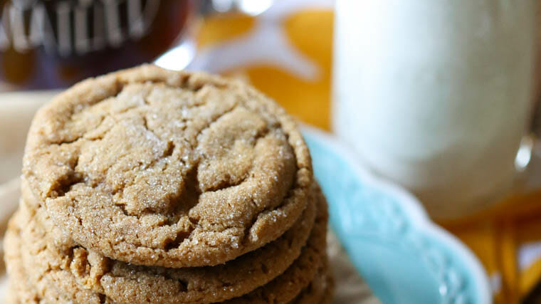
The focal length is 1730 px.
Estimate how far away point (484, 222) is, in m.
0.561
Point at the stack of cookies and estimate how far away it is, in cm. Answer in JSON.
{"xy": [166, 245], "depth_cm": 44.2}
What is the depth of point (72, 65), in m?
0.574
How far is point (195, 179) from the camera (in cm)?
45.9
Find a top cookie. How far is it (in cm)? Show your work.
Location: (167, 166)
Endpoints: (25, 156), (312, 179)
Apparent size = sqrt((312 - 25)^2 + (179 - 156)^2) = 288 px
Physical size ≈ 7.6 cm
Distance = focal length * physical size / apparent size = 1730 * 7.6 / 288 = 45.7 cm
